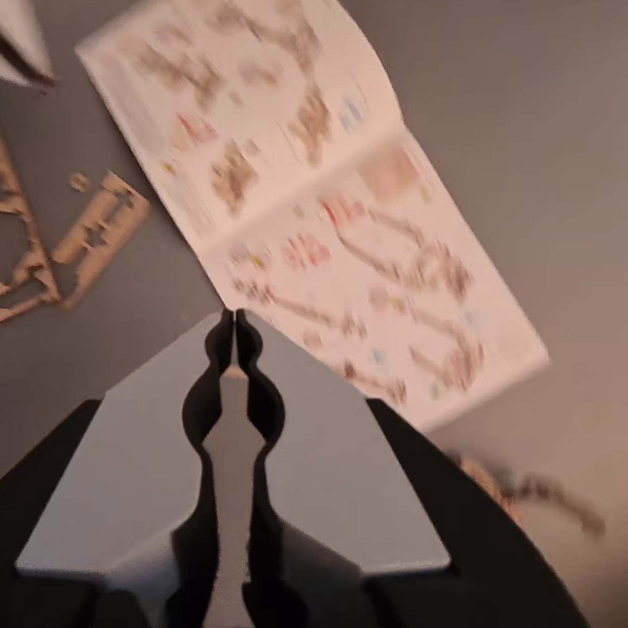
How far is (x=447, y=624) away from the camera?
0.190 ft

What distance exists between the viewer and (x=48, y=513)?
63 millimetres

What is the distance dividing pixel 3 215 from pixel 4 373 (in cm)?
10.0

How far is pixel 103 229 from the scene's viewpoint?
26.8 cm

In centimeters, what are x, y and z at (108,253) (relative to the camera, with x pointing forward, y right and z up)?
(26.5, -12.7, 3.7)

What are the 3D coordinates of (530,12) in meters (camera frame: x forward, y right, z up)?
(0.294, 0.116, 0.166)

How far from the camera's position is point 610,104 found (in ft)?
0.956

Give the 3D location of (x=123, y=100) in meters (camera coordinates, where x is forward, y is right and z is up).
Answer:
(0.268, -0.116, 0.127)

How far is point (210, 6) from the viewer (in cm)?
27.9

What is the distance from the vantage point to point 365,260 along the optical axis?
27.3 cm

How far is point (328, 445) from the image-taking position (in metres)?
0.084

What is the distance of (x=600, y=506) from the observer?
0.877ft

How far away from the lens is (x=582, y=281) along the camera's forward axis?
0.281 metres

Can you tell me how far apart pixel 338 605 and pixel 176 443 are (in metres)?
0.039
